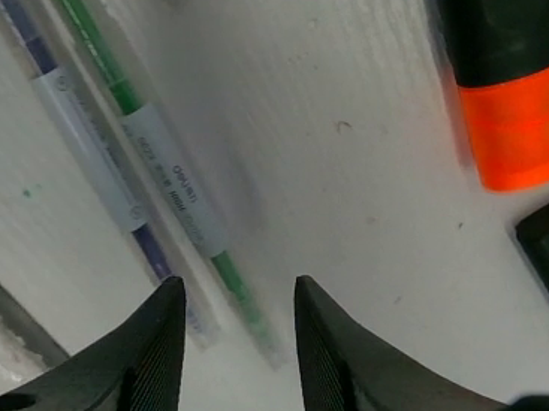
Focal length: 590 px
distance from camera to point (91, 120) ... 15.2 centimeters
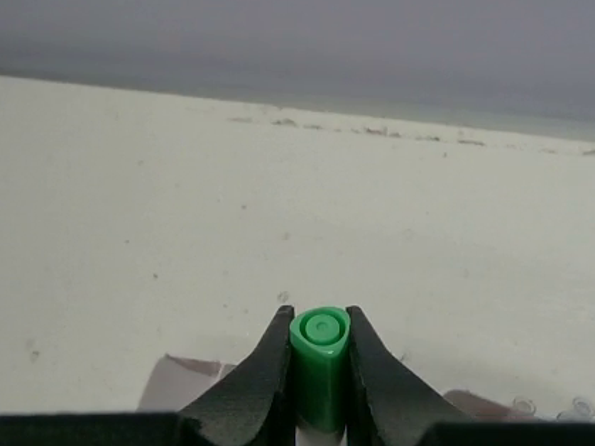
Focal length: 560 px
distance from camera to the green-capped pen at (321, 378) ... 12.0 centimeters
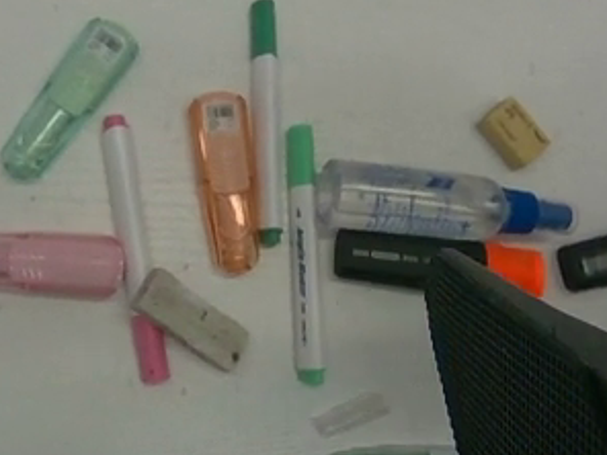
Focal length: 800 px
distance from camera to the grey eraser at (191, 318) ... 34.7 centimeters
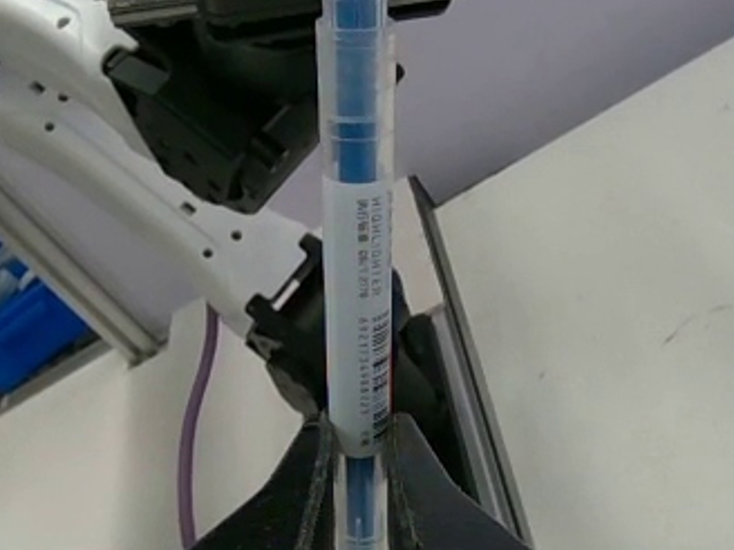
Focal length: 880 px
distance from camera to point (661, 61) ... 75.3 centimeters
